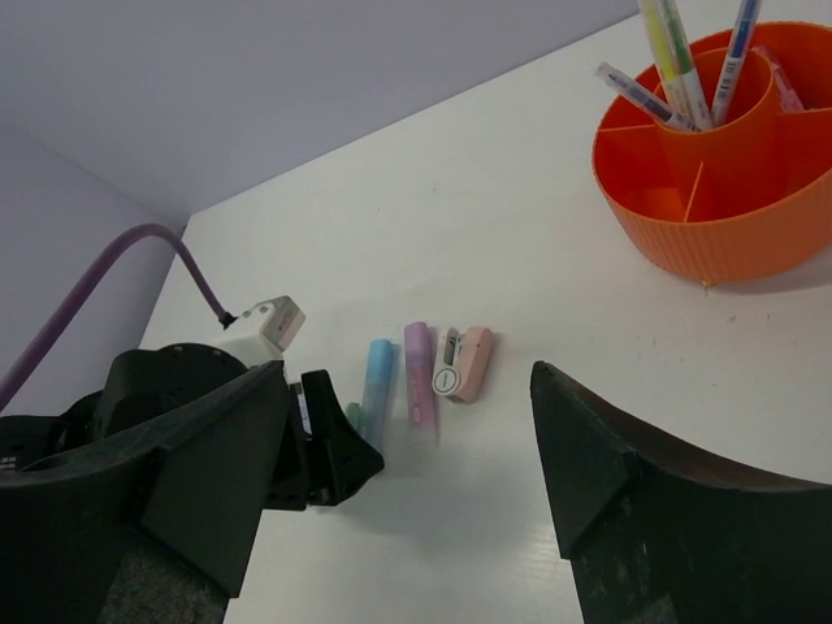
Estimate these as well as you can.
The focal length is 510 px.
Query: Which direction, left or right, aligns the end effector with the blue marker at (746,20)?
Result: right
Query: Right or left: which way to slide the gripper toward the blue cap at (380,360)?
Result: left
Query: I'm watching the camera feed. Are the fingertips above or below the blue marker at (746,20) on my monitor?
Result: below
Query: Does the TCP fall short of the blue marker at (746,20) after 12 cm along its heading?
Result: yes
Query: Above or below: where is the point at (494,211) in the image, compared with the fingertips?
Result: above
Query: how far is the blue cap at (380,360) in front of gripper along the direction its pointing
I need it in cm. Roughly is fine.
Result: 19 cm
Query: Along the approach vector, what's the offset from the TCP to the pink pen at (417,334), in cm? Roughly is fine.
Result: 20 cm
